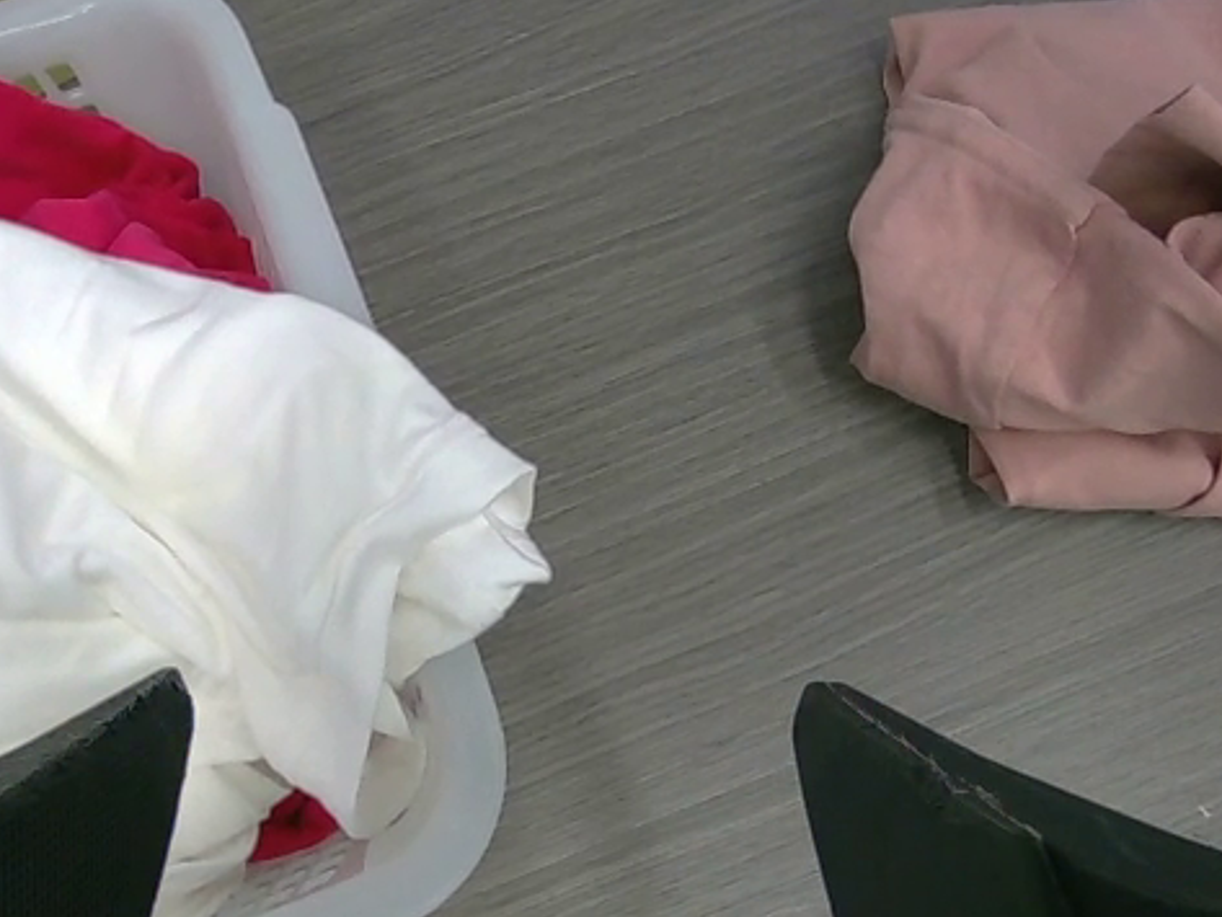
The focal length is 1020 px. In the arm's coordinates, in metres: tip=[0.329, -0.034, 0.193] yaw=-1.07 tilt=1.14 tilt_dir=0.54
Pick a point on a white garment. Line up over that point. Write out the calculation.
White garment: pixel (14, 468)
Spot straight below the gripper: (555, 781)
Offset right in the picture ~ -0.106 m
Offset up in the picture ~ 0.056 m
Picture right, in the arm's axes = (cos(yaw), sin(yaw)) = (cos(-1.07), sin(-1.07)) = (0.480, -0.877)
Picture up, in the arm's axes = (-sin(yaw), cos(yaw)) = (0.877, 0.480)
Move = offset right * picture right + offset up * picture up = -0.106 * (0.480, -0.877) + 0.056 * (0.877, 0.480) = (-0.002, 0.120) m
Target = tip + move = (0.329, -0.034) + (-0.002, 0.120) = (0.327, 0.086) m
Length of the move = sqrt((-0.002)**2 + 0.120**2) = 0.120 m
Lined up before the move (within 0.02 m)? 0.120 >= 0.02, so no
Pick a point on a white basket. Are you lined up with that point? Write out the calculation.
White basket: pixel (145, 47)
Spot straight below the gripper: (555, 781)
Offset right in the picture ~ -0.105 m
Offset up in the picture ~ 0.193 m
Picture right, in the arm's axes = (cos(yaw), sin(yaw)) = (cos(-1.07), sin(-1.07)) = (0.480, -0.877)
Picture up, in the arm's axes = (-sin(yaw), cos(yaw)) = (0.877, 0.480)
Move = offset right * picture right + offset up * picture up = -0.105 * (0.480, -0.877) + 0.193 * (0.877, 0.480) = (0.119, 0.185) m
Target = tip + move = (0.329, -0.034) + (0.119, 0.185) = (0.448, 0.151) m
Length of the move = sqrt(0.119**2 + 0.185**2) = 0.220 m
Lined up (within 0.02 m)? 0.220 >= 0.02, so no
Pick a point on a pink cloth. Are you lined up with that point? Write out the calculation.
Pink cloth: pixel (1099, 233)
Spot straight below the gripper: (555, 781)
Offset right in the picture ~ 0.160 m
Offset up in the picture ~ 0.147 m
Picture right, in the arm's axes = (cos(yaw), sin(yaw)) = (cos(-1.07), sin(-1.07)) = (0.480, -0.877)
Picture up, in the arm's axes = (-sin(yaw), cos(yaw)) = (0.877, 0.480)
Move = offset right * picture right + offset up * picture up = 0.160 * (0.480, -0.877) + 0.147 * (0.877, 0.480) = (0.206, -0.070) m
Target = tip + move = (0.329, -0.034) + (0.206, -0.070) = (0.535, -0.104) m
Length of the move = sqrt(0.206**2 + (-0.070)**2) = 0.218 m
Lined up (within 0.02 m)? 0.218 >= 0.02, so no
